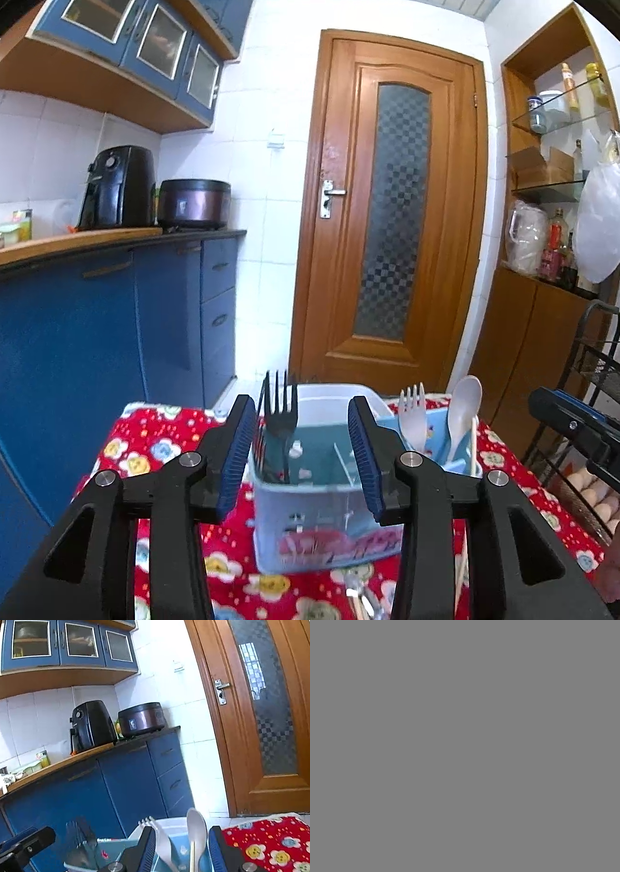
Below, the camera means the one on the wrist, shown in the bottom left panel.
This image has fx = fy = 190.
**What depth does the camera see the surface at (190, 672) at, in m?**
about 1.320 m

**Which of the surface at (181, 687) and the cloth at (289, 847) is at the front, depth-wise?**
the cloth at (289, 847)

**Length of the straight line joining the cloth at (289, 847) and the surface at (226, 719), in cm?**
about 109.5 cm

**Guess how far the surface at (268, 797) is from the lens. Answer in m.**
about 1.166 m

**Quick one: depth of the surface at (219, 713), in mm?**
about 1266 mm

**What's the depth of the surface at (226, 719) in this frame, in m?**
about 1.250 m

